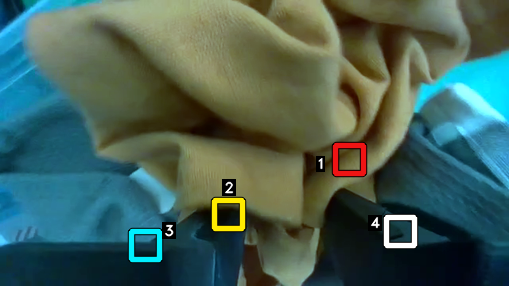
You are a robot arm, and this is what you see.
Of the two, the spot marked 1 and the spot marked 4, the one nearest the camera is the spot marked 4.
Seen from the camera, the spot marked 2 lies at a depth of 0.074 m.
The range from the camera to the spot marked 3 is 0.036 m.
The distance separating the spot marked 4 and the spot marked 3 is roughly 0.057 m.
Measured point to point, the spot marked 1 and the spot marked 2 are 0.045 m apart.
